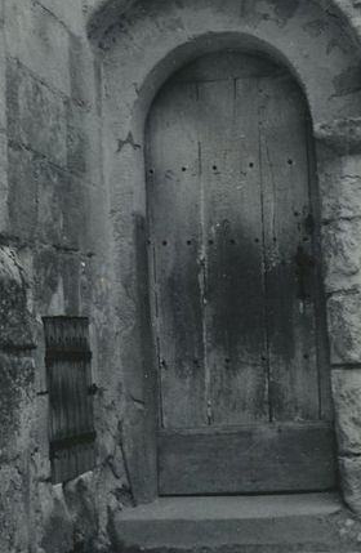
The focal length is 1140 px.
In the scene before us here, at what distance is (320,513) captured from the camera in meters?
4.50

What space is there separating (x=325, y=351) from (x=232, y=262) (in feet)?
1.84

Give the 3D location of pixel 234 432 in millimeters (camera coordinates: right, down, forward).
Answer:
(229, 667, 4899)

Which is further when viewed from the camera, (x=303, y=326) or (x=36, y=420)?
(x=303, y=326)

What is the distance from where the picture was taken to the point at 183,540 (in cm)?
460

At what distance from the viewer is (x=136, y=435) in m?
4.82

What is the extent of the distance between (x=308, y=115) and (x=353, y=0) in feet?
2.01

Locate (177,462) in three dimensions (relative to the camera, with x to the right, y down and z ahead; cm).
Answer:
(-1, 80, 493)

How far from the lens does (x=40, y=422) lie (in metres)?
3.93

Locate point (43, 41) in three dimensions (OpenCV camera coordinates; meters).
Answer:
(-0.51, -0.87, 4.18)

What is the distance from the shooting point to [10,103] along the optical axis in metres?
3.82

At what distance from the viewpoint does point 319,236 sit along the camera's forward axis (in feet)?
16.0

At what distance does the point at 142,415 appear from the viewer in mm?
4855

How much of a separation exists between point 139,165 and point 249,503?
5.00 ft

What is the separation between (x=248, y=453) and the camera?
4886mm

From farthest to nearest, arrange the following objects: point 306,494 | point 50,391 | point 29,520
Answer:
point 306,494
point 50,391
point 29,520

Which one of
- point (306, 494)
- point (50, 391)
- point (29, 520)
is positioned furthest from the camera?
point (306, 494)

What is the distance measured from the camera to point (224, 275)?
4.99 metres

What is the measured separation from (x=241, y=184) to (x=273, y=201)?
163 mm

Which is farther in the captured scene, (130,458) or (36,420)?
(130,458)

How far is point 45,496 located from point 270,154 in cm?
189

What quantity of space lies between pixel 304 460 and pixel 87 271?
123 cm

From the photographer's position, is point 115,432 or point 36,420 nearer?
point 36,420
